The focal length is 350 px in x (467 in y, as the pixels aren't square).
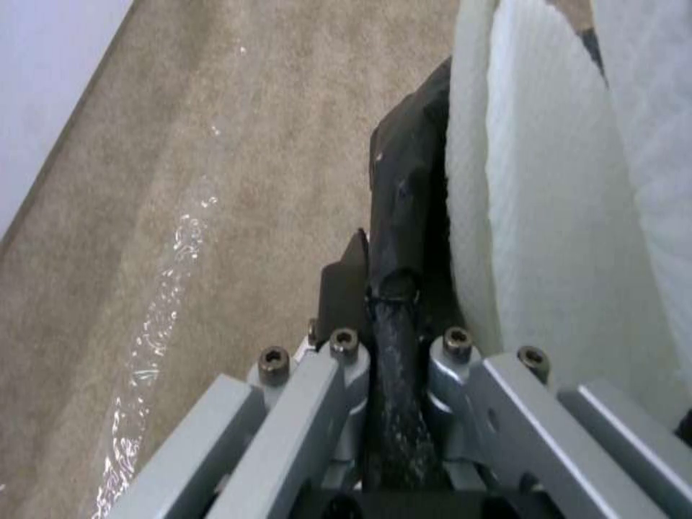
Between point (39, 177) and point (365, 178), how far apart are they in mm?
492

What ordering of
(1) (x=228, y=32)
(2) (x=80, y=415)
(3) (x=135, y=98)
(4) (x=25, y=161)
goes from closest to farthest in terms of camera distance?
(2) (x=80, y=415), (4) (x=25, y=161), (3) (x=135, y=98), (1) (x=228, y=32)

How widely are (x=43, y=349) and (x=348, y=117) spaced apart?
0.531 metres

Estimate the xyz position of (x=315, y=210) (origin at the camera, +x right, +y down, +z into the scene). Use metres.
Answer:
(-0.049, -0.059, 0.583)

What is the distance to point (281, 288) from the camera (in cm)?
52.6

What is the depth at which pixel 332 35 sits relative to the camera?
2.404 ft

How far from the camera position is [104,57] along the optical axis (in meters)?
0.598

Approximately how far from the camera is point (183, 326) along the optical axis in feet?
1.584

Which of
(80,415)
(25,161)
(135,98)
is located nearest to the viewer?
(80,415)

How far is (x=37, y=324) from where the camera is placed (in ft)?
1.484

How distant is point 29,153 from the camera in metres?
0.479

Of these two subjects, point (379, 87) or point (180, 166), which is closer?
point (180, 166)

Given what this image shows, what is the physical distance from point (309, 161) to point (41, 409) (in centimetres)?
44.5

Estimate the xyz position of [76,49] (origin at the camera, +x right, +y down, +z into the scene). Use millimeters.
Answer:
(-409, -239, 533)

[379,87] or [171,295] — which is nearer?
[171,295]

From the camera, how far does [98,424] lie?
42.6 centimetres

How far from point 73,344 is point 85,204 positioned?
16.2 centimetres

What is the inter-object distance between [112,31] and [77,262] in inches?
12.64

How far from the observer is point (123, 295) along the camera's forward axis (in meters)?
0.483

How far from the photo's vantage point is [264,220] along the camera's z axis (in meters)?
0.560

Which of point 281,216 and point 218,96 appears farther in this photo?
point 218,96

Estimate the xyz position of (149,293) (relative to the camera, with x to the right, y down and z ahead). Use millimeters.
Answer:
(-273, 37, 490)

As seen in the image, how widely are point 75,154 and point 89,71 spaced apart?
0.108 meters
